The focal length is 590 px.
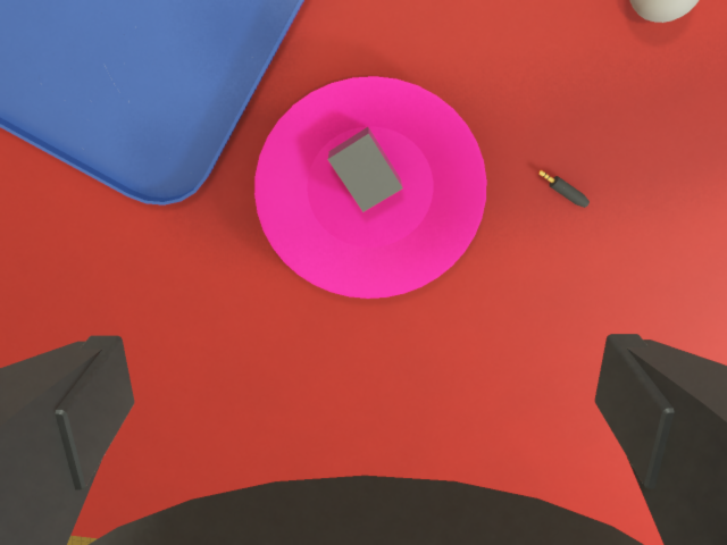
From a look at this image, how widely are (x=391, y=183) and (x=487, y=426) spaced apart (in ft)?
0.860

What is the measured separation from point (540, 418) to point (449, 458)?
3.69 inches

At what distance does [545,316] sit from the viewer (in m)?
0.492

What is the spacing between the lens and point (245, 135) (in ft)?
1.388

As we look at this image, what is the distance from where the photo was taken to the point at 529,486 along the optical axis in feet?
1.901

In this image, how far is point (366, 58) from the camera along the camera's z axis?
400 millimetres

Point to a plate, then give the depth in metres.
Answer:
[391,228], 0.452 metres

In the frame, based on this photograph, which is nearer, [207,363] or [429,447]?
[207,363]

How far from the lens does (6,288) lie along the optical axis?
0.477 metres

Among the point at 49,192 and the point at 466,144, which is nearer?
the point at 466,144

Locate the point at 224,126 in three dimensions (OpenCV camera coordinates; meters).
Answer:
(-0.099, -0.104, 0.417)

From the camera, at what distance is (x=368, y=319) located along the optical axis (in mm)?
493

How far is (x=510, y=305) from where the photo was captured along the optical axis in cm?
48.8

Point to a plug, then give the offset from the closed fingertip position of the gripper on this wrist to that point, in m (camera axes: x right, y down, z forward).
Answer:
(566, 190), offset (0.149, -0.081, 0.308)

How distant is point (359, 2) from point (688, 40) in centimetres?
22.3

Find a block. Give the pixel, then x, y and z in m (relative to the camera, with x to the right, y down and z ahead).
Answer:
[365, 169], at (0.001, -0.071, 0.408)

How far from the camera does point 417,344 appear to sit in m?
0.504

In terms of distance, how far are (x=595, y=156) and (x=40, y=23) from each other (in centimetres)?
39.3

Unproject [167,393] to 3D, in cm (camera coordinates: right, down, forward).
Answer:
(-17.5, 10.8, 52.5)

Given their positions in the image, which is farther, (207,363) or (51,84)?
(207,363)
